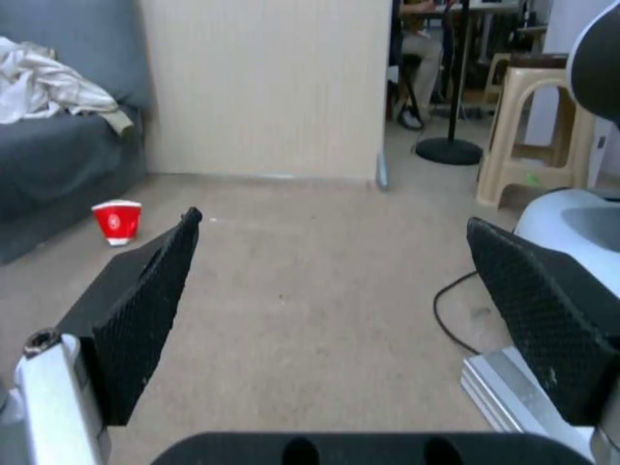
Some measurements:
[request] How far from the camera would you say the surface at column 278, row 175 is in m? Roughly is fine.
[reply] 1.6
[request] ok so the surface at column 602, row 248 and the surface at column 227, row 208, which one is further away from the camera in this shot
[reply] surface at column 227, row 208
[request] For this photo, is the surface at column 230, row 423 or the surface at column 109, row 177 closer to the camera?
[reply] surface at column 230, row 423
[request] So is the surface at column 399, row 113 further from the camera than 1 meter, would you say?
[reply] Yes.
